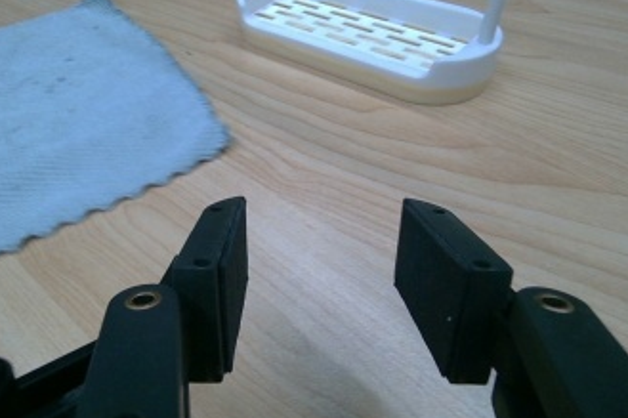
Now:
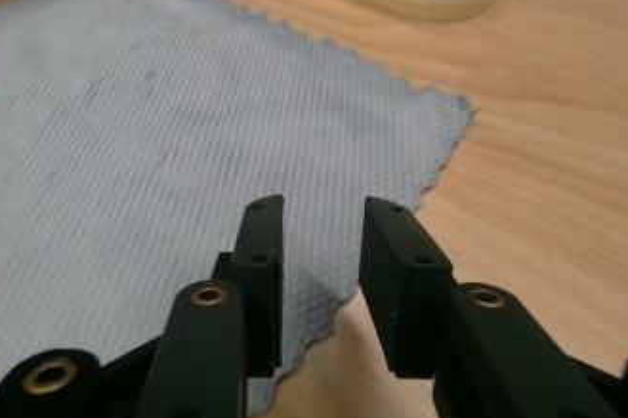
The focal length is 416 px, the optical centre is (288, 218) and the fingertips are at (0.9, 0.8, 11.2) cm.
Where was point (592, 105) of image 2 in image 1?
[593, 188]
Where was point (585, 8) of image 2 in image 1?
[579, 86]
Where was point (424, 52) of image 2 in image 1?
[425, 136]
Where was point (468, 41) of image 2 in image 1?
[467, 123]
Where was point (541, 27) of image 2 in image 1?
[537, 107]
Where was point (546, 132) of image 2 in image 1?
[549, 217]
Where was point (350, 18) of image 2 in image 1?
[352, 103]
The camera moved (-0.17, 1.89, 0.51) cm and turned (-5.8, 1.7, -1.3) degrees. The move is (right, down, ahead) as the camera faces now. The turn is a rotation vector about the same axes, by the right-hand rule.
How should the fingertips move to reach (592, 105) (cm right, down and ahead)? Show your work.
In image 1: (593, 188)
Lens distortion: small
Corrected for the turn = (593, 188) rotated by (5.8, -1.7, 1.3) degrees = (579, 153)
Parallax in y = 153 - 105 = 48 px
Pixels from centre = 153 - 218 = -65 px
Depth = (focal length × move down - pixels from centre × move ahead) / parallax = (416 × 1.89 - (-65) × 0.51) / 48 = (786.24 - (-33.15)) / 48 = 819.39 / 48 = 17.1 cm
Right of the camera ≈ 12.7 cm
Down from the camera ≈ -4.7 cm
From the fingertips = (right, down, depth) - fingertips = (12.7, -4.7, 17.1) - (0.9, 0.8, 11.2) = (11.8, -5.5, 5.9) cm
Would closing now pinch that exact spot? no
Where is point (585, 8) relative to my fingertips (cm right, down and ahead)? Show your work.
In image 1: (579, 86)
Lens distortion: small
Corrected for the turn = (579, 86) rotated by (5.8, -1.7, 1.3) degrees = (575, 48)
Parallax in y = 48 - 8 = 40 px
Pixels from centre = 48 - 218 = -170 px
Depth = (focal length × move down - pixels from centre × move ahead) / parallax = (416 × 1.89 - (-170) × 0.51) / 40 = (786.24 - (-86.7)) / 40 = 872.94 / 40 = 21.8 cm
Right of the camera ≈ 15.7 cm
Down from the camera ≈ -11.2 cm
From the fingertips = (right, down, depth) - fingertips = (15.7, -11.2, 21.8) - (0.9, 0.8, 11.2) = (14.8, -12.0, 10.6) cm
Would closing now pinch that exact spot? no
